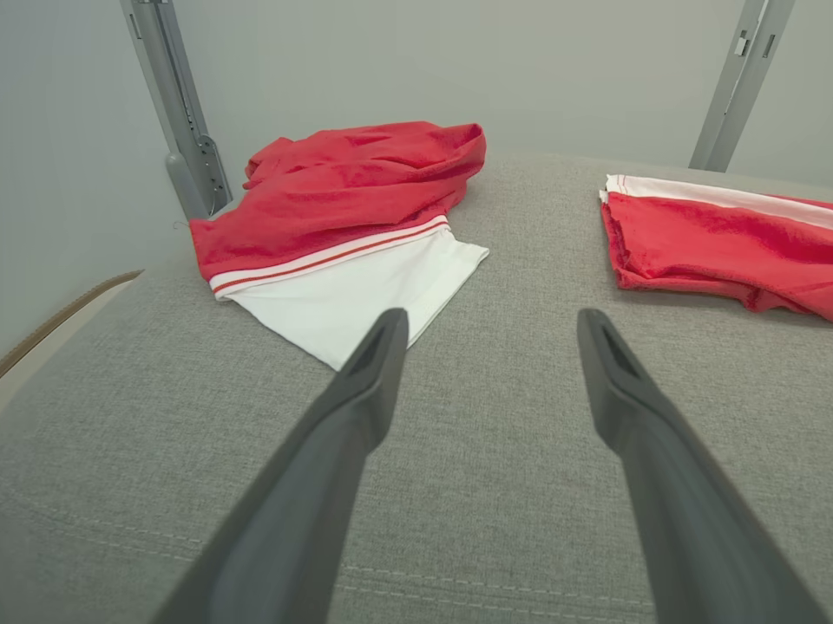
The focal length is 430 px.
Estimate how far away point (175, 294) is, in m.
0.277
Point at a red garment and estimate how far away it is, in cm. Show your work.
Pixel: (350, 185)
Opposite edges: (192, 234), (485, 148)
Size in the image = √((485 − 192)² + (234 − 148)²) = 305 px
Physical size ≈ 22.6 cm
Distance = focal length × physical size ÷ size in the image = 430 × 22.6 ÷ 305 = 31.9 cm
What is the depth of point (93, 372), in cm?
23.0
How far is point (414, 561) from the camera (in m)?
0.182
